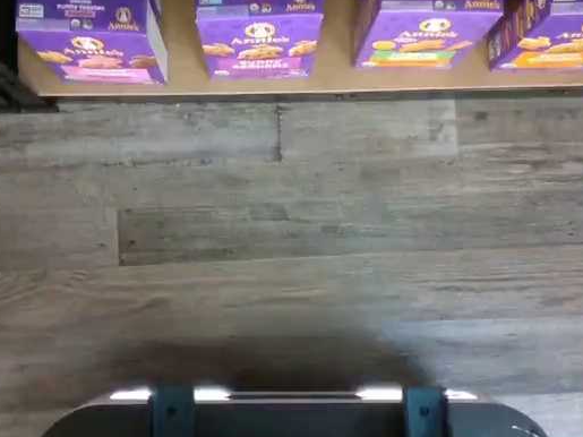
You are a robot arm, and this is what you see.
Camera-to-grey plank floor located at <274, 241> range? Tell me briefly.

Close to 98.9 cm.

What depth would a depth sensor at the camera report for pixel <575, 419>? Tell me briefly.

Looks like 98.0 cm.

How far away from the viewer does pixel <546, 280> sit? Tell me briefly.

Around 100.3 cm.

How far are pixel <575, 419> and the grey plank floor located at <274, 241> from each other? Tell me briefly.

Just about 50.0 cm.

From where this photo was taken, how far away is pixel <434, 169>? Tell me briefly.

I'd say 101.4 cm.

